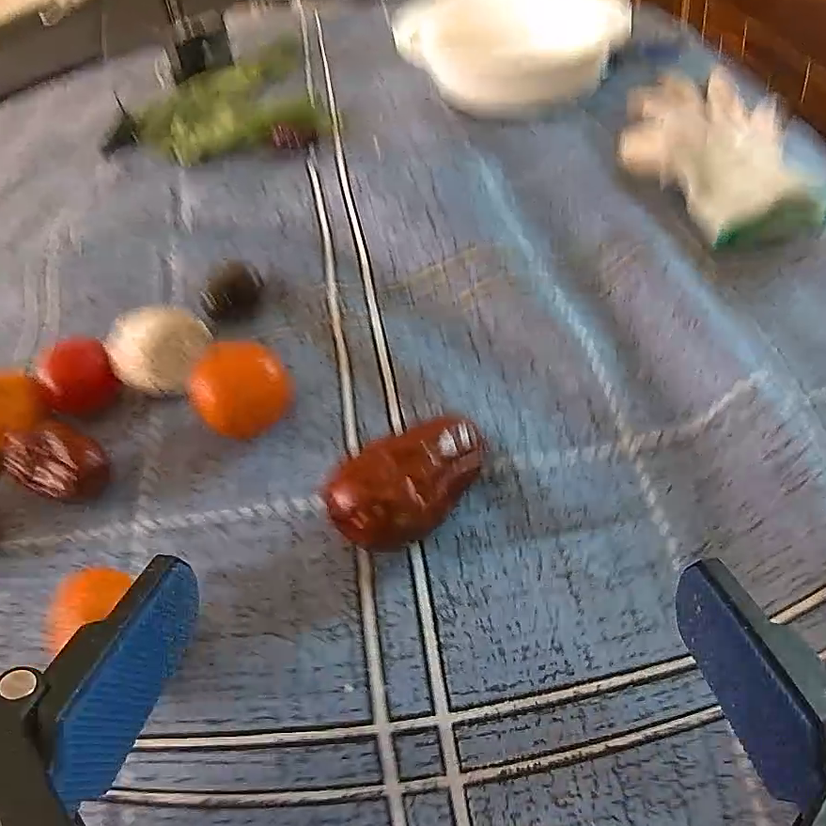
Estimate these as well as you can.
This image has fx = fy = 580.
(1) Let's figure out how wide the lone red date is. In centimeters, please.
Solution: 2.8
